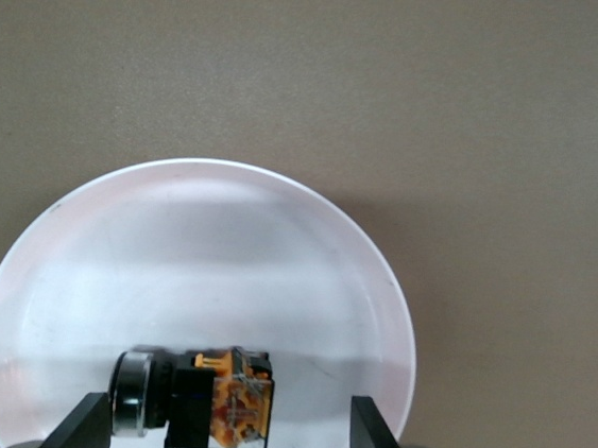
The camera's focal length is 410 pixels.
Fingertips to the switch at (225,403): how far? [millimetres] Leave out the unit.
4
